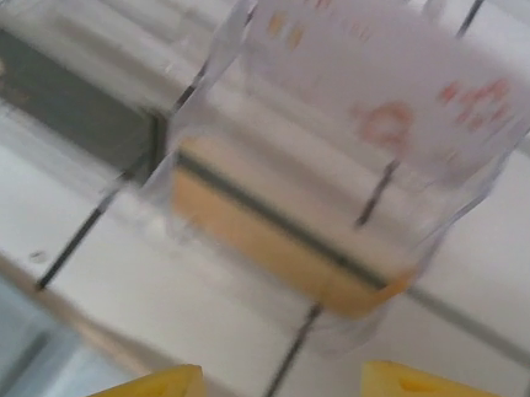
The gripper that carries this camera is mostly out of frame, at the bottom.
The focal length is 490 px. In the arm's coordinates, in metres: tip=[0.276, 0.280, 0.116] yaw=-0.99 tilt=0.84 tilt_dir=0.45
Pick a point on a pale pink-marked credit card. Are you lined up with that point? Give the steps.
Pale pink-marked credit card: at (396, 69)
Going straight down, the gripper lands at: (242, 392)
Gap right in the image: about 0.038 m
Gap up in the image: about 0.089 m
Image right, in the arm's axes = (cos(yaw), sin(yaw)) = (cos(-0.99), sin(-0.99)) = (0.549, -0.836)
Image up, in the arm's axes = (-sin(yaw), cos(yaw)) = (0.836, 0.549)
Move = gap right * image right + gap up * image up = 0.038 * (0.549, -0.836) + 0.089 * (0.836, 0.549) = (0.095, 0.017) m
Target = tip + move = (0.276, 0.280) + (0.095, 0.017) = (0.371, 0.297) m
Distance to move = sqrt(0.095^2 + 0.017^2) = 0.097 m
Lined up (within 0.02 m)? 0.097 >= 0.02, so no
